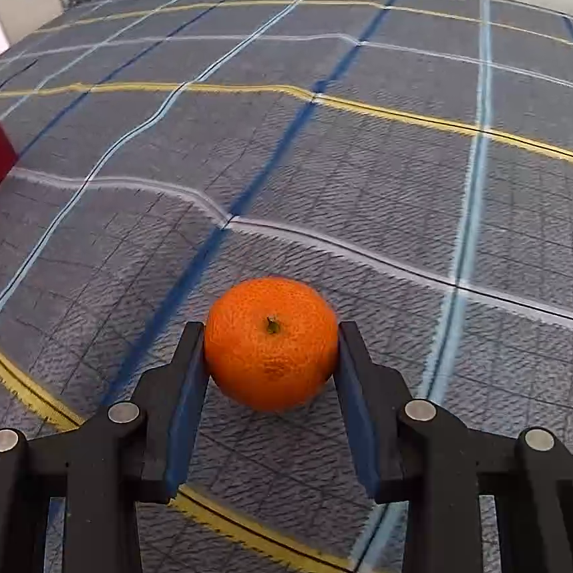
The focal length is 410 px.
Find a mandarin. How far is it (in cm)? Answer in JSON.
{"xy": [272, 343], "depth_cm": 10.1}
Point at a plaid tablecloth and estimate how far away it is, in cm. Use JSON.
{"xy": [474, 210], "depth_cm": 17.1}
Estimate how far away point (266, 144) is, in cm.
22.4
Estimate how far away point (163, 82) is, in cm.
30.8
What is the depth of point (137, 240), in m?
0.185
